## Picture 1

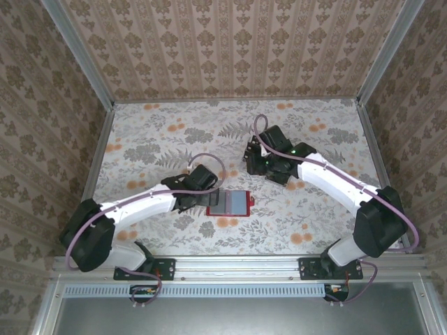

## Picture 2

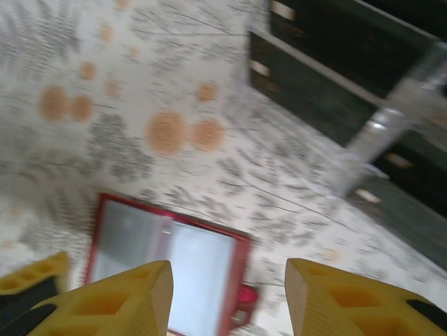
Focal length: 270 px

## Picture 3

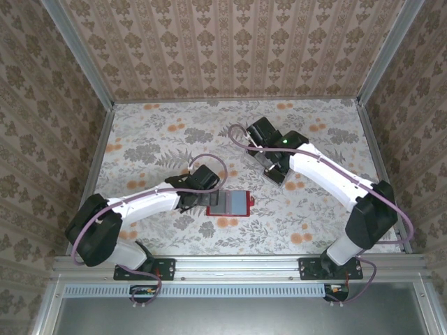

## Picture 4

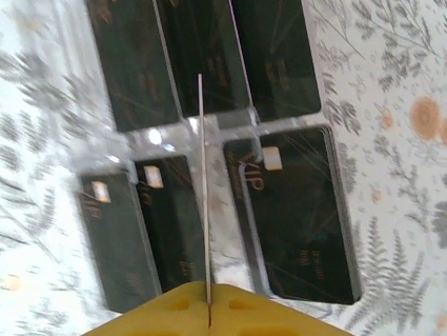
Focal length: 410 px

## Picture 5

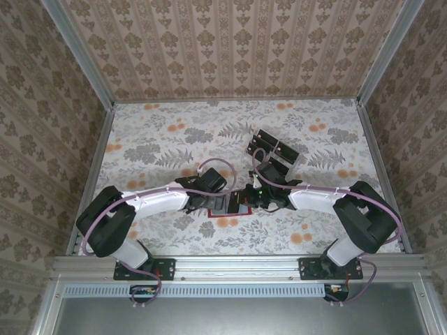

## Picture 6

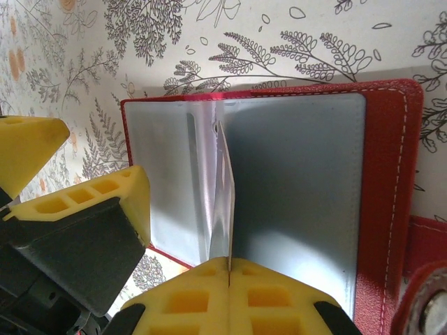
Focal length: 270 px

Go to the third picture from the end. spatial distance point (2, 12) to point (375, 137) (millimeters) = 298
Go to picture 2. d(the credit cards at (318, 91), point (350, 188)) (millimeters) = 82
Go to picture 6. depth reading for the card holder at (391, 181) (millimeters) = 83
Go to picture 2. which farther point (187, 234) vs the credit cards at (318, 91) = point (187, 234)
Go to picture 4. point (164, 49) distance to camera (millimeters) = 186
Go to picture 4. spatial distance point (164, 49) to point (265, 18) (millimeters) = 48
